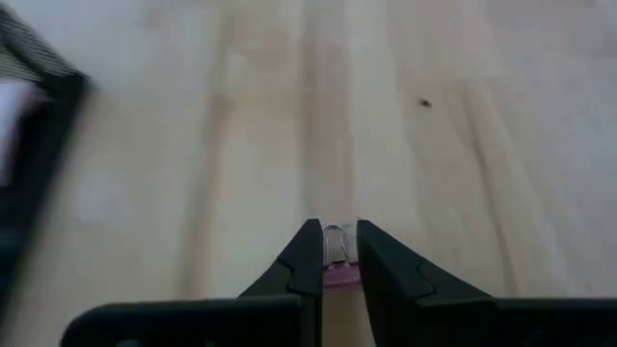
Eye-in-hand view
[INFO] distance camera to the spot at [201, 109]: 16 centimeters.
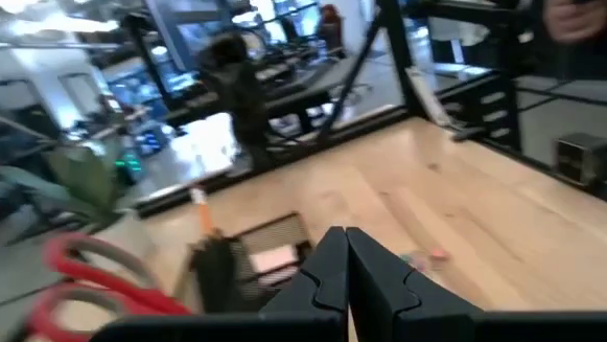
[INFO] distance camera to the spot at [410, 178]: 51 centimeters.
